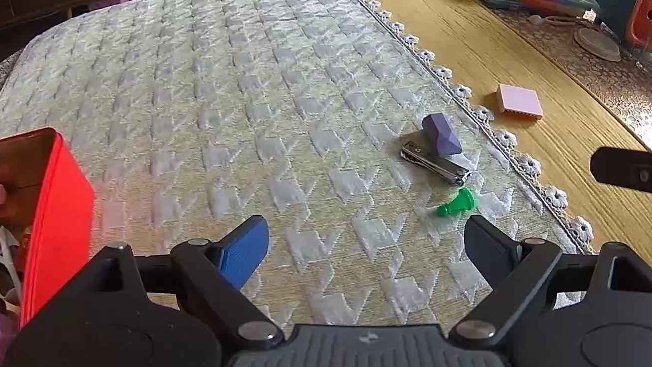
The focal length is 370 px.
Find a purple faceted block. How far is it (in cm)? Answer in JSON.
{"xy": [438, 131], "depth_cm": 28.4}
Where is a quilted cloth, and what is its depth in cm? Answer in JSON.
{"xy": [203, 108], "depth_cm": 30.4}
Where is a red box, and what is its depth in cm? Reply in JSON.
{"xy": [48, 194], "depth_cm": 15.5}
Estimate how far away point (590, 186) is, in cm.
27.4
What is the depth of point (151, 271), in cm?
8.2
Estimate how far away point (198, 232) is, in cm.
21.7
